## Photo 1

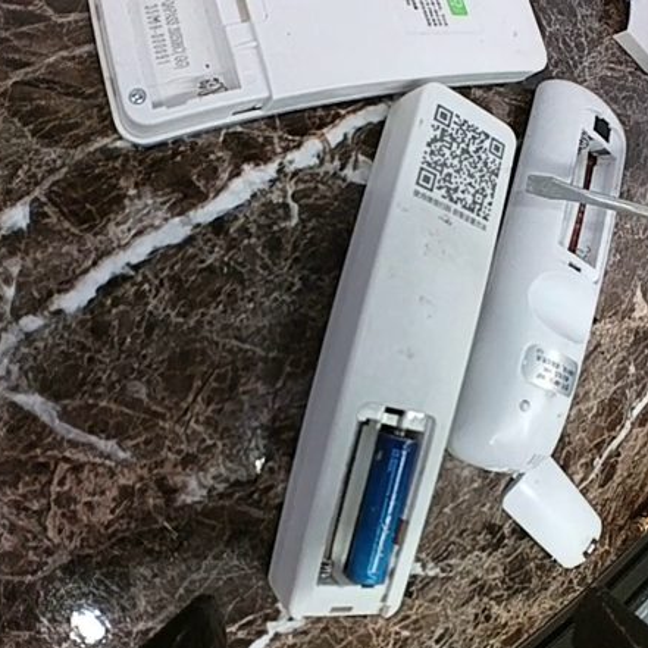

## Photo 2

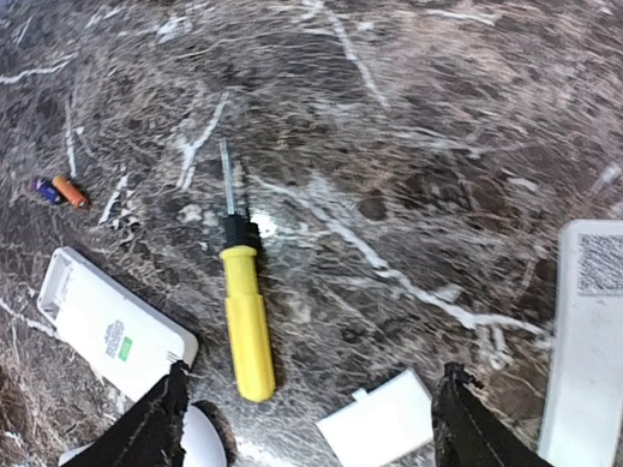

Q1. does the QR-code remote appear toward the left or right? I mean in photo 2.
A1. Right

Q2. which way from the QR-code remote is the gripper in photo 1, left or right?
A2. Left

